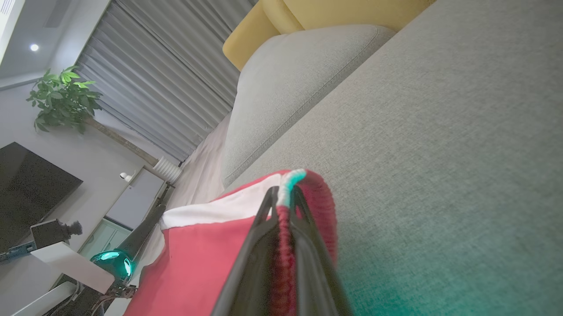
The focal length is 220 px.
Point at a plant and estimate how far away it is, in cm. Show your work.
Position in the image: (62, 101)
Edges: (42, 130), (80, 80)
Size in pixels = √((80 − 42)² + (130 − 80)²) = 63 px
Actual size ≈ 75.2 cm
Distance from the camera = focal length × actual size / size in pixels = 220 × 75.2 / 63 = 262.6 cm
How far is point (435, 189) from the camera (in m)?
0.118
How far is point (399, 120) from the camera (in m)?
0.169
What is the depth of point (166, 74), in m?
3.201
